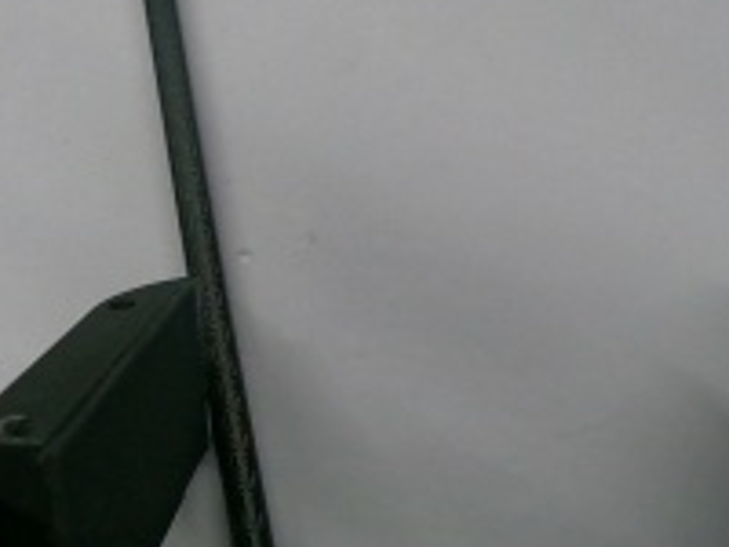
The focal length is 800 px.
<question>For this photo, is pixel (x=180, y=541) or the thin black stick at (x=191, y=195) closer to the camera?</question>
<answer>pixel (x=180, y=541)</answer>
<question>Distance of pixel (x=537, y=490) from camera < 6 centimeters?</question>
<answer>Nope.</answer>
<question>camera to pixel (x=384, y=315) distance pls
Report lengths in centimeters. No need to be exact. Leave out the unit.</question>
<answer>12</answer>
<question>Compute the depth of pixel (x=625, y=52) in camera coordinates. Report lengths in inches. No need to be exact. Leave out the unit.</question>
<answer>5</answer>
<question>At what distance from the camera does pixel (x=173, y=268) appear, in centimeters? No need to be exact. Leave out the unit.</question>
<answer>12</answer>
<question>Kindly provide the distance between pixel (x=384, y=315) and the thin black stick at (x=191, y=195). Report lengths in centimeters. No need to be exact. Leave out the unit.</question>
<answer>4</answer>
